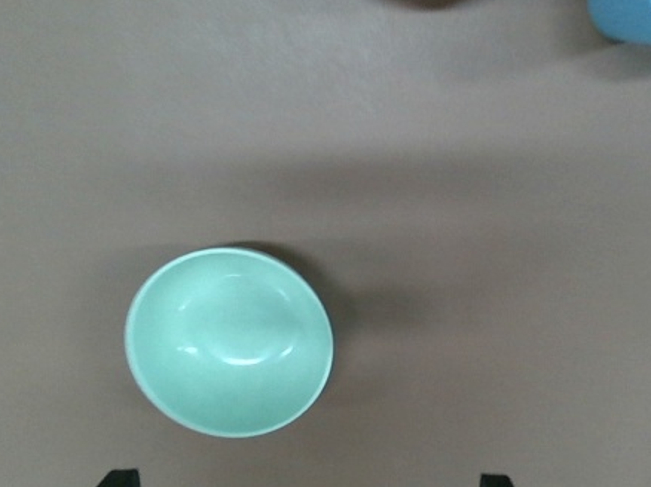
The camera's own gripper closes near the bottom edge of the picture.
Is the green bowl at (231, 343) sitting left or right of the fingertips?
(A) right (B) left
B
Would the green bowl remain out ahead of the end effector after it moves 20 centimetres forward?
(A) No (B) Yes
B
